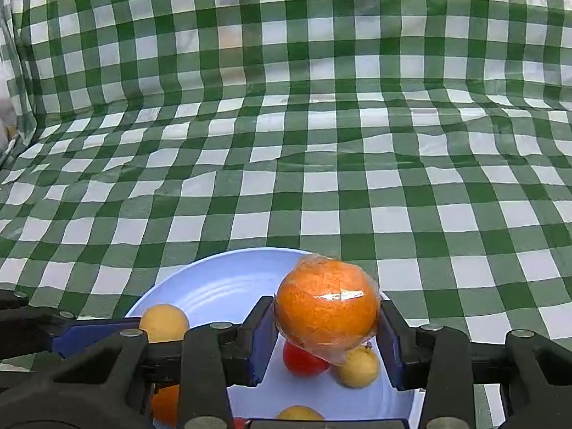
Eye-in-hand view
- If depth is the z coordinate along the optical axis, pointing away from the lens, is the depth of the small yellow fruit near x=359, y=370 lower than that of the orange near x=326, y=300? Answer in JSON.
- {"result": "no"}
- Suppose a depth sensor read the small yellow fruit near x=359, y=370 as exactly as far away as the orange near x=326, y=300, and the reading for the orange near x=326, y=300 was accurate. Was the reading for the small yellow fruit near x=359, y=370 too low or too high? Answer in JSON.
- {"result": "too low"}
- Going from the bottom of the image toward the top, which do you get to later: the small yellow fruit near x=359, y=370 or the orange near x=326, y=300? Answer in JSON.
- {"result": "the orange"}
